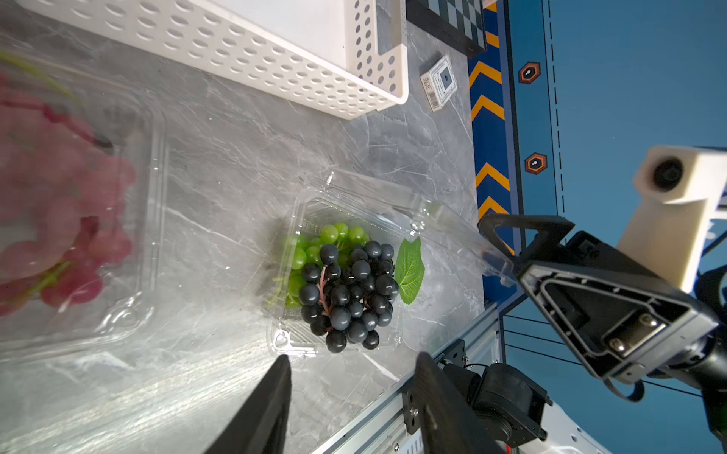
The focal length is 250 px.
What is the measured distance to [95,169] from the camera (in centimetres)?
16.9

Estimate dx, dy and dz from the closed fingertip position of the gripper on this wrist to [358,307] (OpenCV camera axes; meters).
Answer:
(0.002, 0.022, 0.137)

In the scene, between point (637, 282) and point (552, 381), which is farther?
point (552, 381)

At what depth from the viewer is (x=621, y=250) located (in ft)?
0.658

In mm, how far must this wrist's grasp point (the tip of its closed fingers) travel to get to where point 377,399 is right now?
302

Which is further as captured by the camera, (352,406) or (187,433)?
(352,406)

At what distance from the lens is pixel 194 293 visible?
0.670 ft

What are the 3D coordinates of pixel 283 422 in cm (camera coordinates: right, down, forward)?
(-2.4, 6.2, 8.4)

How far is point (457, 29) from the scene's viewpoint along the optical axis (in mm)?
482

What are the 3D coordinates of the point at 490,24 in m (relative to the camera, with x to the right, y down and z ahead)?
(0.333, -0.459, 0.626)

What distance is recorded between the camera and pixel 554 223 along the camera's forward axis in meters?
0.219

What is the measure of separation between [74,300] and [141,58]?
0.164m

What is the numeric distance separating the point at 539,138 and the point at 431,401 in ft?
2.173

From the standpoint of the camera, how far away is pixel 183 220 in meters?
0.201

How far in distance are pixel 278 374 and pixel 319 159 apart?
243 millimetres

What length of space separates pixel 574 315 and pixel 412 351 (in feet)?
0.907

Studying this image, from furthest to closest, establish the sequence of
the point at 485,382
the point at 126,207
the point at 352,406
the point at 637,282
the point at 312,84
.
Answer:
the point at 485,382
the point at 352,406
the point at 312,84
the point at 126,207
the point at 637,282

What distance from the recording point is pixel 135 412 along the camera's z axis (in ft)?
0.580

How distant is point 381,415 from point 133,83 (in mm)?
424

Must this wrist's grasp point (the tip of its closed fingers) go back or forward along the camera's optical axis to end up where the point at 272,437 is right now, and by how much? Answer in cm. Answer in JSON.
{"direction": "back", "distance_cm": 2.1}

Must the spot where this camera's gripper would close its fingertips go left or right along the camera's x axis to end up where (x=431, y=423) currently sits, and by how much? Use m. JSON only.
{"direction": "right", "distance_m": 0.024}

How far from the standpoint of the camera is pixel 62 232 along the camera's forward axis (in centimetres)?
15.8

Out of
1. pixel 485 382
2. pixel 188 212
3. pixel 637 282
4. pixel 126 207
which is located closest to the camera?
pixel 637 282

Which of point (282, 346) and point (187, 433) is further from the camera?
point (282, 346)

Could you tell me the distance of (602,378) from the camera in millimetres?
156

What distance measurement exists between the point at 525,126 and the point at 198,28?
2.149 feet

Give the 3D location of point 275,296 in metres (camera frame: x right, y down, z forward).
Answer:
(-0.078, 0.067, 0.250)
